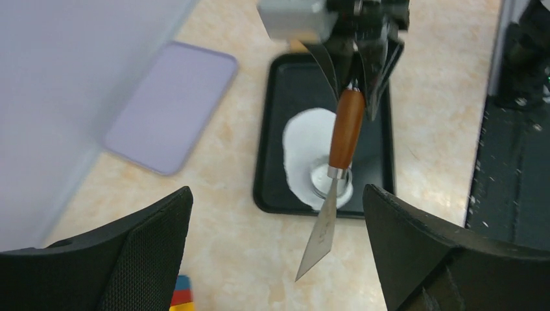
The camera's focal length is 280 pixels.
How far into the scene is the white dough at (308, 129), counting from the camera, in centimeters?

around 53.4 cm

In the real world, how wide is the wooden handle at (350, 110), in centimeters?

around 2.4 cm

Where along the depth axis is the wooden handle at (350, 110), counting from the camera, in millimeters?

around 265 mm

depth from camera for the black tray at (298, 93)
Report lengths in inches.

around 22.9 in

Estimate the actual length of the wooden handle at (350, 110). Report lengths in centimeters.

around 7.5 cm

